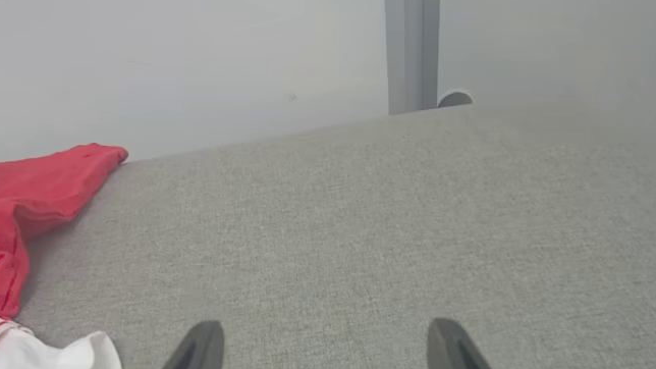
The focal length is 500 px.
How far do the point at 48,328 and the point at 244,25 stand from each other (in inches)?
13.63

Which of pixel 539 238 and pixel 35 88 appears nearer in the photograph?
pixel 539 238

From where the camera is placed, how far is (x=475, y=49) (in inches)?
23.40

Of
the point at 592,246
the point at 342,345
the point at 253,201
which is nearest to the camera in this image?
the point at 342,345

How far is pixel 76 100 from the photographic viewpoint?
506 millimetres

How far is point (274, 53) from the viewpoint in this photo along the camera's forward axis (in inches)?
20.40

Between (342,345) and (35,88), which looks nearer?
(342,345)

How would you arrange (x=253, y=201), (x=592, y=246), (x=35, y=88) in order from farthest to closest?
(x=35, y=88), (x=253, y=201), (x=592, y=246)

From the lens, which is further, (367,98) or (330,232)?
(367,98)

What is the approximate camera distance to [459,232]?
0.269m

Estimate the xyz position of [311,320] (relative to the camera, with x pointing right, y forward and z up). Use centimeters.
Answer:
(-0.8, 22.7, -6.3)

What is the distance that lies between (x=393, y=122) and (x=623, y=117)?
462 millimetres

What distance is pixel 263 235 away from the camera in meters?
0.280

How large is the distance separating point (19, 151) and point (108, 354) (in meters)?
0.387

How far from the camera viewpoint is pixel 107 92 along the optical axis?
1.662ft

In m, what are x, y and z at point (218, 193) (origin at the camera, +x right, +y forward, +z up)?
(-0.070, 0.322, -0.006)

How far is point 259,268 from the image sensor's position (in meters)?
0.259

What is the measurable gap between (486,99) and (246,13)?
12.15 inches

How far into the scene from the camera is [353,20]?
0.518 metres

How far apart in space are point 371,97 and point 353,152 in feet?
0.753

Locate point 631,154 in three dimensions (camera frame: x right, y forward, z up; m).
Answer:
(0.192, 0.326, 0.019)

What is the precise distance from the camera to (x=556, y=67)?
626 mm

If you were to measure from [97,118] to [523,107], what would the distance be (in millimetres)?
403
